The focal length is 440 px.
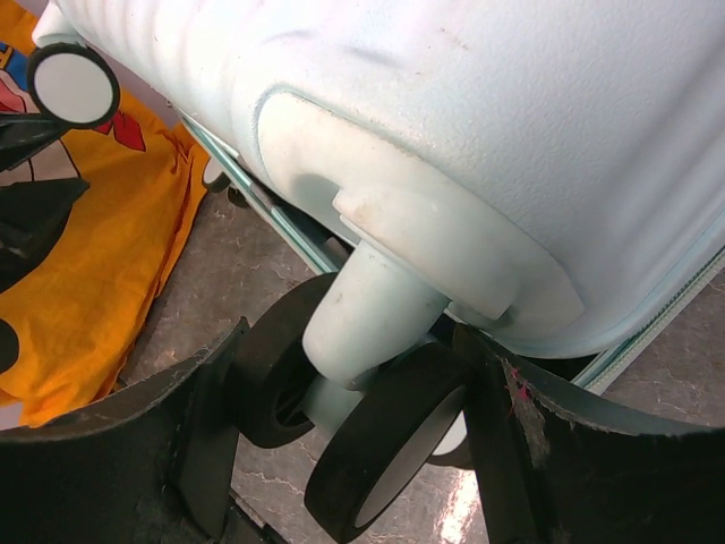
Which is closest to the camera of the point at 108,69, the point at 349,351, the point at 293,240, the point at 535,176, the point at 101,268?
the point at 535,176

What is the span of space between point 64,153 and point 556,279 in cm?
48.7

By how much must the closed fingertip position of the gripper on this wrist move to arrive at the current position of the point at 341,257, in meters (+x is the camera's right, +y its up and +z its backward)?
(-0.008, 0.029, -0.096)

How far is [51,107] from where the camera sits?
303 millimetres

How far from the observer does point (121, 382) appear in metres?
0.525

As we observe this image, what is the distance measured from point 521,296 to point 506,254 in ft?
0.054

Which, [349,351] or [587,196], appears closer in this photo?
[587,196]

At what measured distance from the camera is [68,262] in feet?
1.455

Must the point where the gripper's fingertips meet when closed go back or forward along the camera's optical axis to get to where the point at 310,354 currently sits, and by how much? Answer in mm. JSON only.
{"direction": "back", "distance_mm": 35}

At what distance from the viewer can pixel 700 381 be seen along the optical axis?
232 millimetres

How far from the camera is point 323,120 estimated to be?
0.105 metres

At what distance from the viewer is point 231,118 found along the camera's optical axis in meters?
0.138

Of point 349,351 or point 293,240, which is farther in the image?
point 293,240

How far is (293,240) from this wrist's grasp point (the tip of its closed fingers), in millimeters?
121

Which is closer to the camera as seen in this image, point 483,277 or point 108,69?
point 483,277

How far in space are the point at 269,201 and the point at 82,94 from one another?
0.533 feet

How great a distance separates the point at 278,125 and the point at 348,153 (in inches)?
1.12

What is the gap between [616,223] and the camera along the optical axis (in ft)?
0.307

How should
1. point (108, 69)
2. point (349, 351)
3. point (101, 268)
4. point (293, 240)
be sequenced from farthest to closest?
point (101, 268) → point (108, 69) → point (293, 240) → point (349, 351)

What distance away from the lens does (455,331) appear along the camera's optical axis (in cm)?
14.2

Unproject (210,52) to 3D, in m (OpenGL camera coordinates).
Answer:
(-0.047, 0.069, -0.137)

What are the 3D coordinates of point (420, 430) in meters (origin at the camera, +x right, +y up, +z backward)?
(0.015, -0.039, -0.109)

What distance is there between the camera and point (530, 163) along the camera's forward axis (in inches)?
3.24

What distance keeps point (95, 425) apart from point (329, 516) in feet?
0.200

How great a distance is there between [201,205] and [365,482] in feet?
1.619

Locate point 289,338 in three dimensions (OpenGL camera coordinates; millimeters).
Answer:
(-19, -18, -120)

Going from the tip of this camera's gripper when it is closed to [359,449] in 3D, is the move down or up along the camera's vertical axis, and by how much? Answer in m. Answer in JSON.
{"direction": "down", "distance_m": 0.021}
